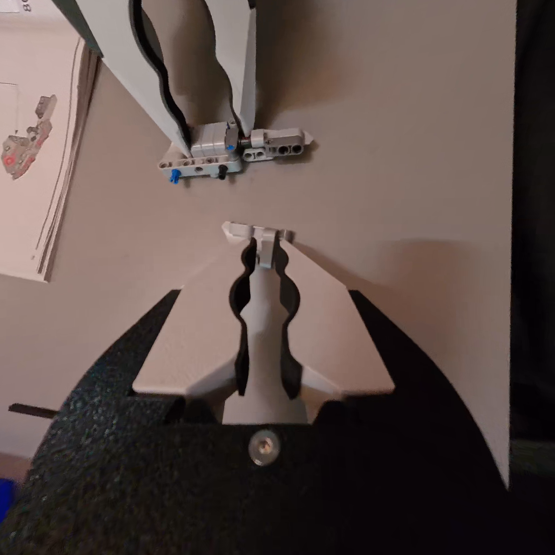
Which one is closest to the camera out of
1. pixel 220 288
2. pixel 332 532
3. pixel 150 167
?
pixel 332 532

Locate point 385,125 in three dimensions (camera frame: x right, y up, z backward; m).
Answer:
(0.067, 0.097, -0.165)

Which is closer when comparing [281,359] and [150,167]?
[281,359]

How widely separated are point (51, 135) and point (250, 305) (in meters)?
0.199

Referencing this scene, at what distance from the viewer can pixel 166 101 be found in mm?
138

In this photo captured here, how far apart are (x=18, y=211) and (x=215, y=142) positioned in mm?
163

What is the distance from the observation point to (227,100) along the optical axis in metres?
0.176

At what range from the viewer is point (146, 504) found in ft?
0.142

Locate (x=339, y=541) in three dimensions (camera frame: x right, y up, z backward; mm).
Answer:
(9, -40, -41)

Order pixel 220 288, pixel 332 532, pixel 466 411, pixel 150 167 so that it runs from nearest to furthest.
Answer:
1. pixel 332 532
2. pixel 466 411
3. pixel 220 288
4. pixel 150 167

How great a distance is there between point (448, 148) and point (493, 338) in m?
0.114

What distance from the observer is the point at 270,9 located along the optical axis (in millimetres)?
176

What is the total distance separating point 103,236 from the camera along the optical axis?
0.592 ft

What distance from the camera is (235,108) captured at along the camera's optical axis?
0.143 m

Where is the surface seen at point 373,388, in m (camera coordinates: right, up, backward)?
(0.023, -0.027, -0.067)

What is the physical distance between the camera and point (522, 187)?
0.514 feet

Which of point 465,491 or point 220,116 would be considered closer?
point 465,491

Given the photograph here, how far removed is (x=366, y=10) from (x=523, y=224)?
169mm

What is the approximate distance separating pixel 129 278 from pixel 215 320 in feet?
0.414

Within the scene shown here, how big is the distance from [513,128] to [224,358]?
0.208 metres

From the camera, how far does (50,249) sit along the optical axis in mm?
182

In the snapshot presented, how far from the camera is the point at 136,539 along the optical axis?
0.040 metres

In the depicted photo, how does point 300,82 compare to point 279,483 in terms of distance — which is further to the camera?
point 300,82
